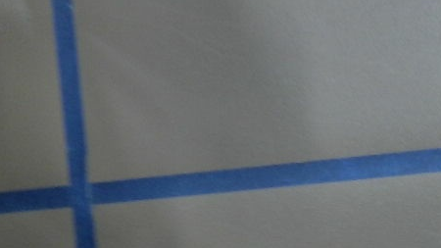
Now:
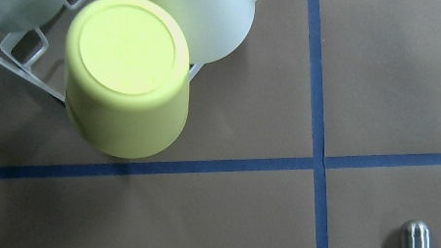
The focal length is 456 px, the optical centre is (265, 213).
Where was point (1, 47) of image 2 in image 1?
out of view
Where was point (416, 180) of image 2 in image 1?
[260, 218]
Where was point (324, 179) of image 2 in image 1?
[93, 227]
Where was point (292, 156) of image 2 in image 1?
[31, 187]
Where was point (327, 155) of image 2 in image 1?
[95, 180]
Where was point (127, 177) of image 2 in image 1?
out of view
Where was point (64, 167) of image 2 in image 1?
out of view
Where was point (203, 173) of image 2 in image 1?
out of view
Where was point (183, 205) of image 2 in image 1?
out of view
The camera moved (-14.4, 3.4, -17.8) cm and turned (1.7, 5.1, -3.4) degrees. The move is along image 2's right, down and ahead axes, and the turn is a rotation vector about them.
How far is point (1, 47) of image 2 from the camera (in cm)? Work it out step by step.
Match in image 1: out of view, so can't triangulate
Estimated depth ~ 36.3 cm
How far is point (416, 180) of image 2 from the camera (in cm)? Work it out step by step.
Match in image 1: (260, 218)
Lens distortion: small
Corrected for the turn = (260, 218) rotated by (-1.7, -5.1, 3.4) degrees = (219, 230)
Parallax in x = 219 - 416 = -197 px
Pixels from centre = 219 - 265 = -46 px
Depth = (focal length * move right - pixels from centre * move ahead) / parallax = (456 * (-14.4) - (-46) * (-17.8)) / (-197) = (-6566.4 - 818.8) / (-197) = -7385.2 / (-197) = 37.5 cm
